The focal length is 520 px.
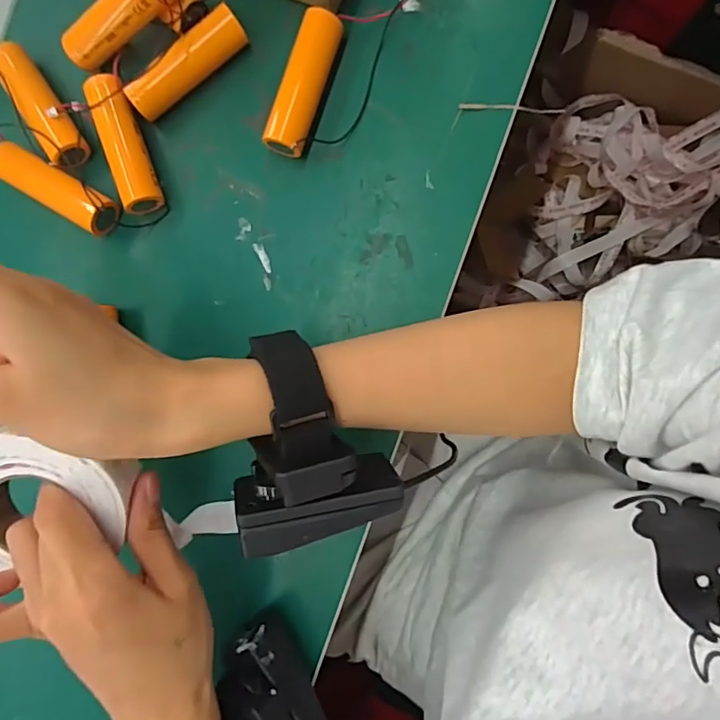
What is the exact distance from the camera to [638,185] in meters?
0.719

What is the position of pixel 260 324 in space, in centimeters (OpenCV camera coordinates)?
(-5.6, -2.0, 29.1)

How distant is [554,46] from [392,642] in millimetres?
766

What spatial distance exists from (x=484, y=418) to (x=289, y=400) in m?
0.088

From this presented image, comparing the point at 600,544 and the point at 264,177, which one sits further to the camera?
the point at 264,177

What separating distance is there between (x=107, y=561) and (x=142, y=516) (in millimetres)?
24

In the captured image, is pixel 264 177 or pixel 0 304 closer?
pixel 0 304

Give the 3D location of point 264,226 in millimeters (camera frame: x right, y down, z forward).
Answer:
(-53, -75, 290)

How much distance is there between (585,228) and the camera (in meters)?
0.781

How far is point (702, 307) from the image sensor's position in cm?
21.6

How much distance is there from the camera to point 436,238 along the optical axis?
0.280 meters

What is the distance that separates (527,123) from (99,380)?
2.541 ft

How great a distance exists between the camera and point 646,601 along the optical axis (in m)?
0.176

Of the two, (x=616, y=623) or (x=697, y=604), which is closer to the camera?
(x=697, y=604)

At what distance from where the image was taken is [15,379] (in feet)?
0.581

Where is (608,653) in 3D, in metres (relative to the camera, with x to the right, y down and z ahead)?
(0.088, 0.104, 0.186)

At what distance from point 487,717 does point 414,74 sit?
1.004 feet

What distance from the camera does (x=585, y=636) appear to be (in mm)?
194

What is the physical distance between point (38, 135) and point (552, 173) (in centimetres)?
69.0

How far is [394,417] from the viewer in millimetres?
225

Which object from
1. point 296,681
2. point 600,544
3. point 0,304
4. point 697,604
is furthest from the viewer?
point 296,681

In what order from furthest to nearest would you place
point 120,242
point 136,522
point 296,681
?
point 120,242 > point 296,681 > point 136,522

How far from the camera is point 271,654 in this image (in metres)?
0.258
